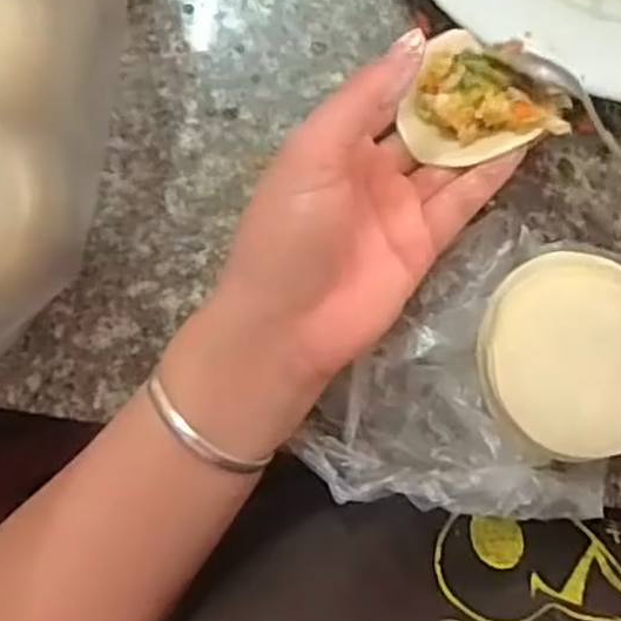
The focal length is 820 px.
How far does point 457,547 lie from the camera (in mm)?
335

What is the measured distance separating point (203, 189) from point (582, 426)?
182 millimetres

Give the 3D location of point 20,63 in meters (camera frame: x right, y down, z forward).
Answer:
(-0.100, -0.085, 0.279)

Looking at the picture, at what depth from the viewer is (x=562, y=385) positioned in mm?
304

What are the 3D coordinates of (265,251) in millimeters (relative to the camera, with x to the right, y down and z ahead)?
(-15, -19, 266)

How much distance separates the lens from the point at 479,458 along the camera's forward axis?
309mm

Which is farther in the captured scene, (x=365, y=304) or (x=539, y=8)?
(x=539, y=8)

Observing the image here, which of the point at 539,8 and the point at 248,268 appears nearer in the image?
the point at 248,268

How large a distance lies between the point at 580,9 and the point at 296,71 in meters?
0.120

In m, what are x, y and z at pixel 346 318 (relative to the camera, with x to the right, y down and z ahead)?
(0.013, 0.003, 0.284)

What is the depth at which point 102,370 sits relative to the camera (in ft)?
1.168

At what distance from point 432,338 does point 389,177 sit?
0.066 m

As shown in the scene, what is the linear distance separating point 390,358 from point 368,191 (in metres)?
0.067

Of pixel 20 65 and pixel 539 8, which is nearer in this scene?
pixel 20 65

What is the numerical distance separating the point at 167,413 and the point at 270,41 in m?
0.174

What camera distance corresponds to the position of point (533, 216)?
0.351 meters

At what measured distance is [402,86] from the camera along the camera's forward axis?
269 mm

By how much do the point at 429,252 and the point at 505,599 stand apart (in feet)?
0.435

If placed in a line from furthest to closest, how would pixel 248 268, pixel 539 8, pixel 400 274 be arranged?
1. pixel 539 8
2. pixel 400 274
3. pixel 248 268

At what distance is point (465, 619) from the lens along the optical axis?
0.293 m

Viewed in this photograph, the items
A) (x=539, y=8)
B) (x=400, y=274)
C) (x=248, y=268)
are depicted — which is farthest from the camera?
(x=539, y=8)

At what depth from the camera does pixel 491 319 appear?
1.037 feet

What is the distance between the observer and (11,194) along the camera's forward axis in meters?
0.297
